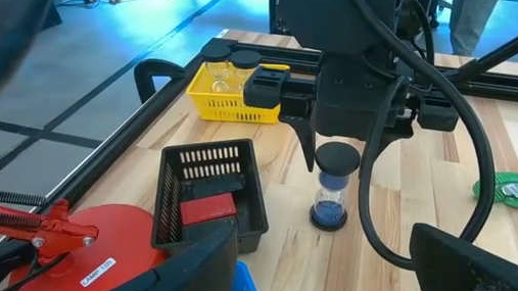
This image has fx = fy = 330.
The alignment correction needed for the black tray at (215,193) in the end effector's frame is 0.113 meters to the left and 0.100 meters down.
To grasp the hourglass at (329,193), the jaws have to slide right.
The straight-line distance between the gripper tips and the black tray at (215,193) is 0.322 meters.
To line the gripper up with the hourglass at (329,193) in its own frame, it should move 0.023 meters to the right and 0.078 meters down.
